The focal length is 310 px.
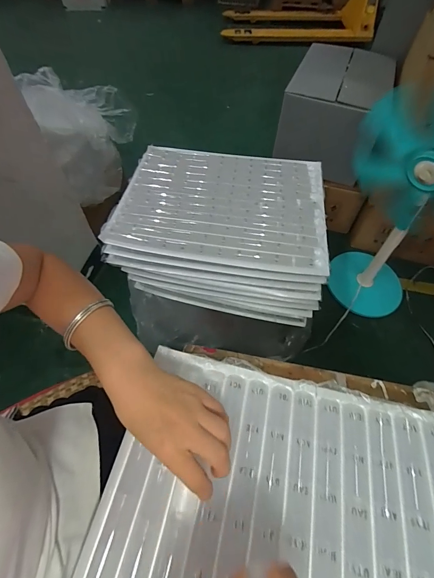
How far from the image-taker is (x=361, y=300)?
114.0cm

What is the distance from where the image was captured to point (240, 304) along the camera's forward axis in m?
0.782

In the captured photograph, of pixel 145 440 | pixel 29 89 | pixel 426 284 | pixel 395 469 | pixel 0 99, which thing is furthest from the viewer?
pixel 426 284

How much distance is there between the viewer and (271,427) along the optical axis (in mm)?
357

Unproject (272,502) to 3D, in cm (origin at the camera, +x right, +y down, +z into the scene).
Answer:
(5.3, 19.3, 33.1)

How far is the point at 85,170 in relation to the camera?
947mm

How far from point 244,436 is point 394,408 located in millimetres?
169

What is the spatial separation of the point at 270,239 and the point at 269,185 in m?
0.161

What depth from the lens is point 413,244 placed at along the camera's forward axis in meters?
1.150

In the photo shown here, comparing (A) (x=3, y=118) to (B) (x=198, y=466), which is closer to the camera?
(B) (x=198, y=466)

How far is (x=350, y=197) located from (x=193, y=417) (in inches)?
44.75

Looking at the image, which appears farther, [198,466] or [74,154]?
[74,154]

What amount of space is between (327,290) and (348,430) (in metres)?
0.873

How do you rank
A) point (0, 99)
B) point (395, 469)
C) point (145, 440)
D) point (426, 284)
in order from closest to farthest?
point (145, 440) < point (395, 469) < point (0, 99) < point (426, 284)

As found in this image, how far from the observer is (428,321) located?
3.698 ft

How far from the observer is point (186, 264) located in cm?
63.0

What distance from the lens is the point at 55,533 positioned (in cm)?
34.1

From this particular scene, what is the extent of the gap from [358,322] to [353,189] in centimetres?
51.2

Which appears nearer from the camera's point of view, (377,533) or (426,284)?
(377,533)

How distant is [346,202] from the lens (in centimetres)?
118.6

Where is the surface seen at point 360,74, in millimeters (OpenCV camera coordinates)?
(526, -789, 969)

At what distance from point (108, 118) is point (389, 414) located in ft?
3.770

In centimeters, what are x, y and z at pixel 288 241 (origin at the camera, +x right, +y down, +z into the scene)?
(15.0, -10.7, 62.4)
